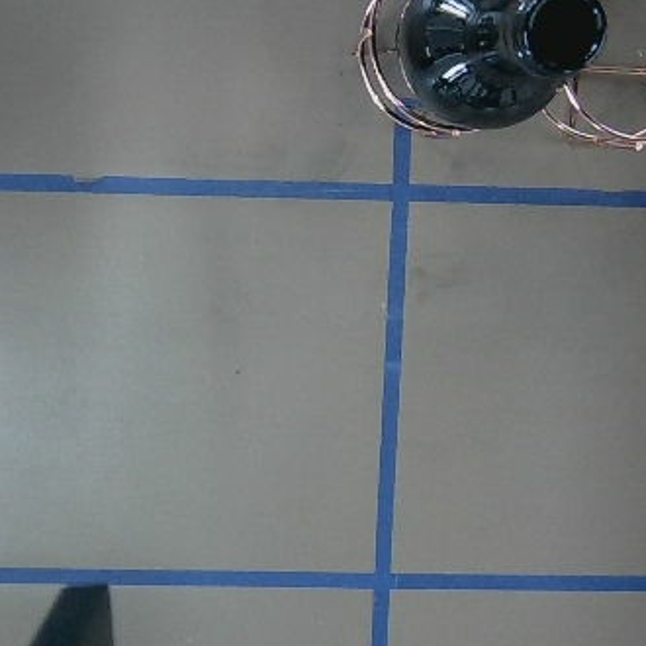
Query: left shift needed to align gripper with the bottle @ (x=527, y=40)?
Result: no
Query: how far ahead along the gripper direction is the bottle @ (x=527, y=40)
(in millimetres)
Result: 124 millimetres
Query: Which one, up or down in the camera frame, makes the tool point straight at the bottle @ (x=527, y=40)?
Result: up
